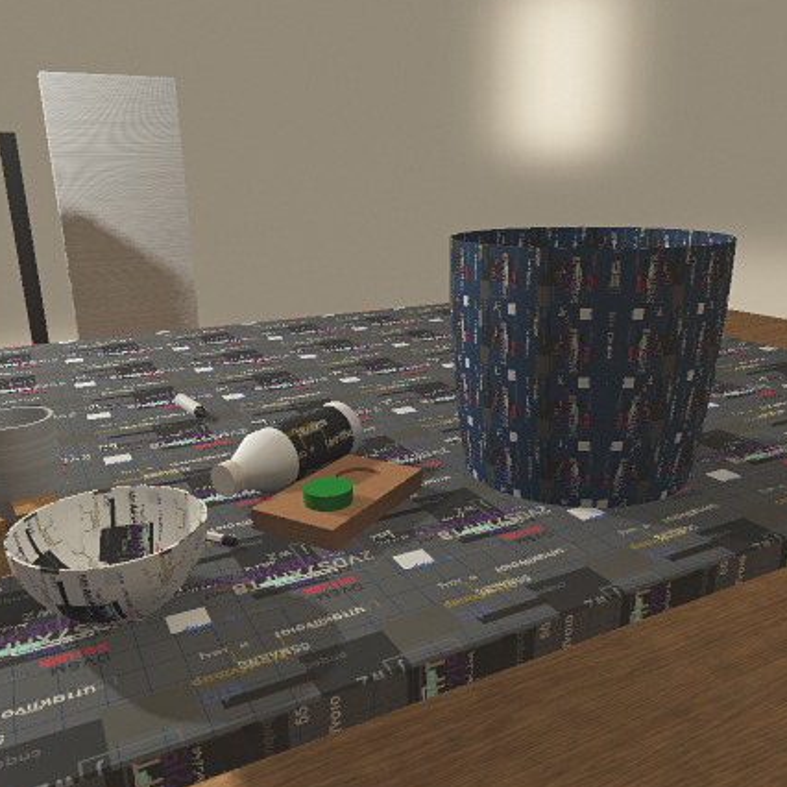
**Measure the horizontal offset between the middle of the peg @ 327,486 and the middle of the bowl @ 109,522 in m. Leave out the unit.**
0.18

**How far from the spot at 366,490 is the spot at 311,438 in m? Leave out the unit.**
0.09

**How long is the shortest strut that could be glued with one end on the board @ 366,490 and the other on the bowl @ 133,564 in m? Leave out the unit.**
0.07

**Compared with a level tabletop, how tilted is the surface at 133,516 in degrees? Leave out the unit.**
69

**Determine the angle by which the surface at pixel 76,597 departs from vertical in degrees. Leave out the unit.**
19

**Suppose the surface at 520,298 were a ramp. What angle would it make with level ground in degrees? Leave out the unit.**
89

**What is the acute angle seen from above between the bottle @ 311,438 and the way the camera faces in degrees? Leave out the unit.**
34

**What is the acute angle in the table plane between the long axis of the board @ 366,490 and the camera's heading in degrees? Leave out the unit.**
31

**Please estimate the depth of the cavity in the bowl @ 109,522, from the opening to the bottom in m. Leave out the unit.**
0.06

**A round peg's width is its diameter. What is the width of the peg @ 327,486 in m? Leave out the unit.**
0.04

